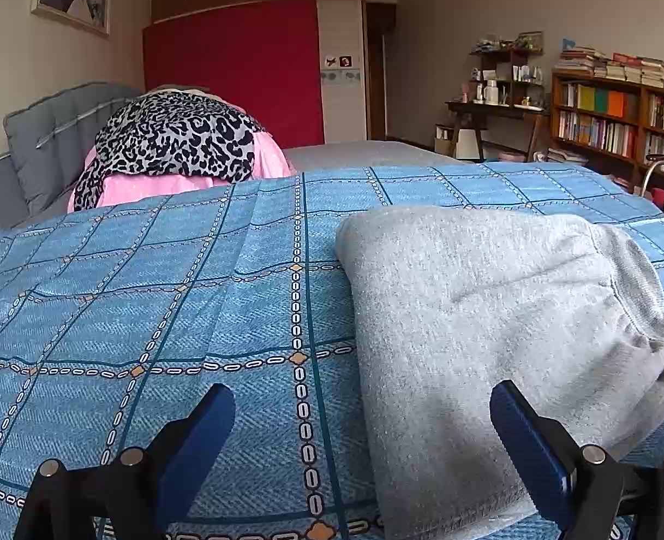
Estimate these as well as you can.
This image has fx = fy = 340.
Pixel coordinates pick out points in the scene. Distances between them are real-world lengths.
| straight-line distance the point at (x=132, y=168) to the point at (x=477, y=22) | 371.2 centimeters |
| estimated 3D distance, the point at (x=610, y=108) to the point at (x=273, y=511) | 267.4 centimeters |
| nearer of the point at (x=586, y=317) and the point at (x=371, y=390) | The point at (x=371, y=390) |
| distance camera to the point at (x=132, y=168) | 85.5 centimeters |
| range to the point at (x=380, y=75) | 501.3 centimeters |
| range the point at (x=586, y=317) to the point at (x=371, y=390) | 15.2 centimeters |
